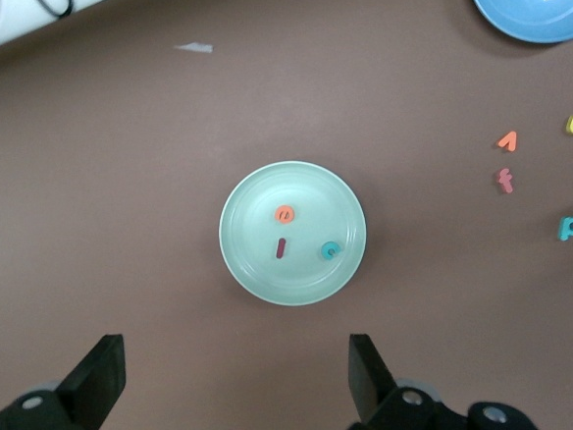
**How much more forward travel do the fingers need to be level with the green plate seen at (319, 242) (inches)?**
roughly 14 inches

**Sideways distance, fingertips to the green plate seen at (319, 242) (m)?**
right by 0.09 meters

